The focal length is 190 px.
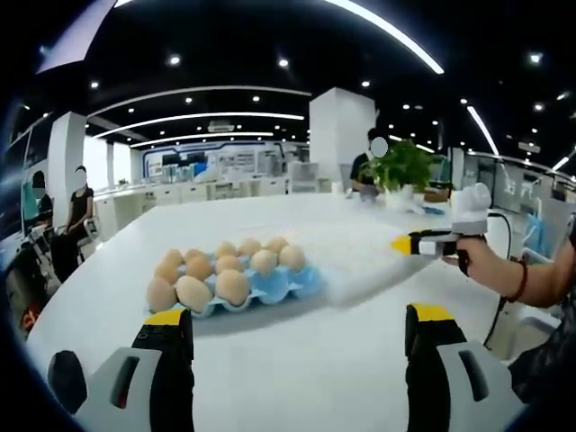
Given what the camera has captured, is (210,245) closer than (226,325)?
No

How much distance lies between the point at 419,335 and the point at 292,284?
0.586 ft

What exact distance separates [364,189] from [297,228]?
67.8 cm

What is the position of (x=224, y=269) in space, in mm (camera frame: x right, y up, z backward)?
(-92, -65, -232)

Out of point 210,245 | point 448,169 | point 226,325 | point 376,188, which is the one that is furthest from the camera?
point 448,169

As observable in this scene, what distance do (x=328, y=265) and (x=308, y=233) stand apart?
15.8 centimetres

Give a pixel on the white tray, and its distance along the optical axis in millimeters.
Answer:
(360, 256), 309 millimeters

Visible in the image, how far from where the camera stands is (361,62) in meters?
2.267

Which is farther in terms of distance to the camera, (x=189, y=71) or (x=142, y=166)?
(x=142, y=166)

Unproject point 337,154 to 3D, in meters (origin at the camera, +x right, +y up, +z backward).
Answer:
(0.814, 1.246, -3.408)

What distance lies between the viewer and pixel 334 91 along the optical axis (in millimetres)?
3090

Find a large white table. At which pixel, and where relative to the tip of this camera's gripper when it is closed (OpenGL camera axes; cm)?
(297, 378), offset (0.5, -9.3, -0.5)

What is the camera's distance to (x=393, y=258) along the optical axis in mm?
293

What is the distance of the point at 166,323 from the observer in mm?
75

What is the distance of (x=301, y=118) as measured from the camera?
5.394m

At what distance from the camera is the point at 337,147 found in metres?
3.373

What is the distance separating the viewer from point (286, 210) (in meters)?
0.809

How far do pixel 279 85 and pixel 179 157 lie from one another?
366.9 centimetres

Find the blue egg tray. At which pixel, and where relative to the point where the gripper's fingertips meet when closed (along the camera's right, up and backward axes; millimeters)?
(286, 283), offset (-8, -34, -120)

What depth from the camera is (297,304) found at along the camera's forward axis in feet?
0.783

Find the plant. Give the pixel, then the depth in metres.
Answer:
(364,167), 0.959 metres
